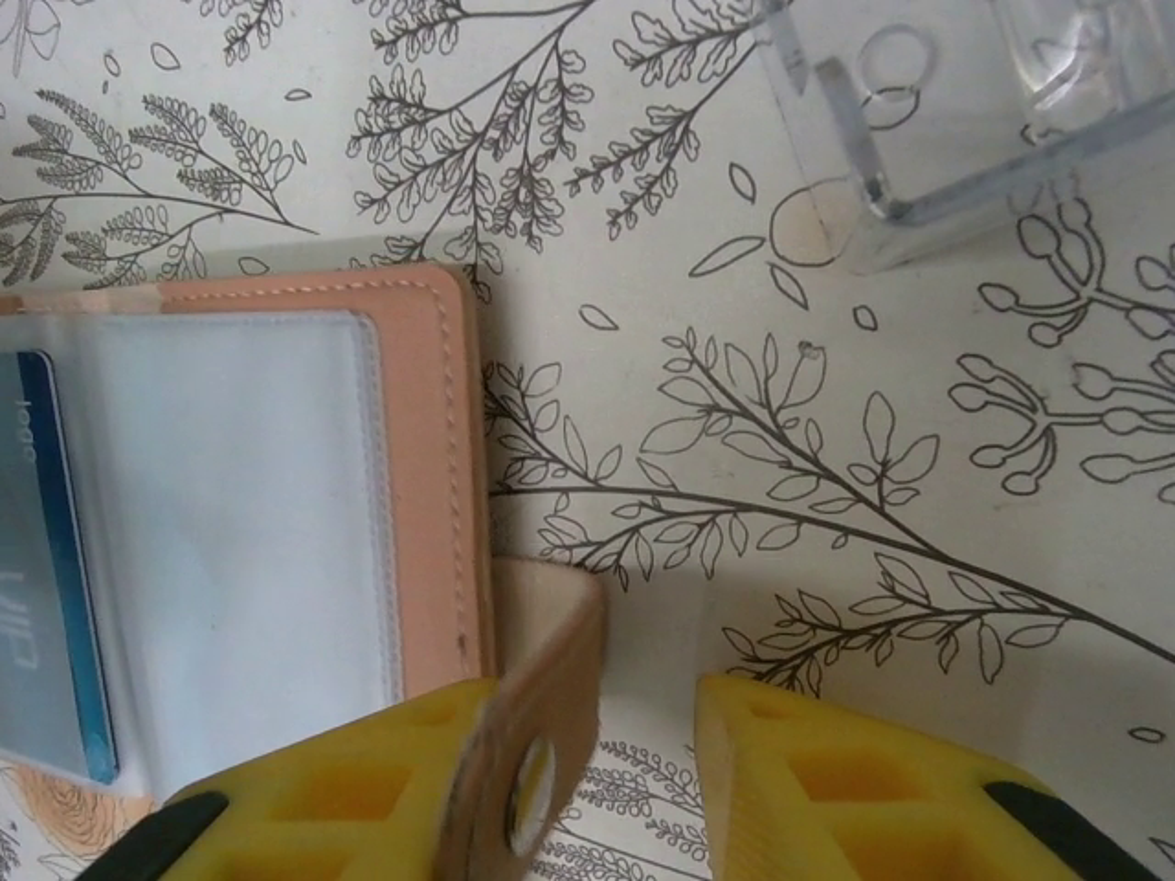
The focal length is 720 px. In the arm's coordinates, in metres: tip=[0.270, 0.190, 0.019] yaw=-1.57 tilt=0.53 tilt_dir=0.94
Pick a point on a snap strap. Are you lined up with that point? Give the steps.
Snap strap: at (553, 670)
Going straight down, the gripper lands at: (608, 705)
Offset right in the picture ≈ -0.001 m
Offset up in the picture ≈ 0.011 m
Picture right, in the arm's axes = (cos(yaw), sin(yaw)) = (cos(-1.57), sin(-1.57)) = (0.001, -1.000)
Picture up, in the arm's axes = (-sin(yaw), cos(yaw)) = (1.000, 0.001)
Move = offset right · picture right + offset up · picture up = -0.001 · (0.001, -1.000) + 0.011 · (1.000, 0.001) = (0.011, 0.001) m
Target = tip + move = (0.270, 0.190) + (0.011, 0.001) = (0.281, 0.191) m
Distance to move = √(0.011² + 0.001²) = 0.011 m
Lined up (within 0.02 m)? 0.011 < 0.02, so yes
